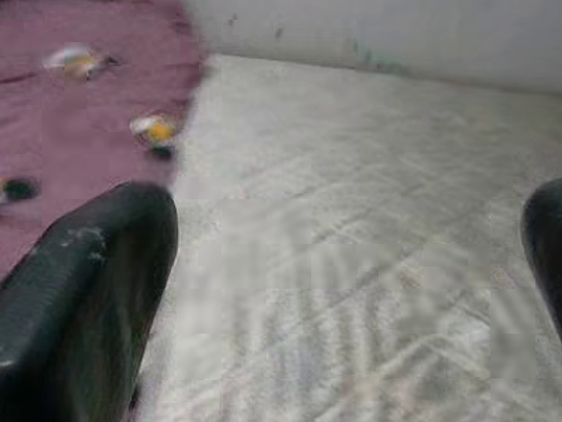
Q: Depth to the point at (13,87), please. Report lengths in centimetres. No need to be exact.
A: 100 cm
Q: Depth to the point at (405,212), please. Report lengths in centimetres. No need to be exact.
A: 87 cm
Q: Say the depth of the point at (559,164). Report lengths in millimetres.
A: 1101 mm
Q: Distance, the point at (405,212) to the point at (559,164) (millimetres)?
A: 439 mm
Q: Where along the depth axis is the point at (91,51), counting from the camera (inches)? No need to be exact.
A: 45 in
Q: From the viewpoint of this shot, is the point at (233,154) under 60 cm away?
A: no
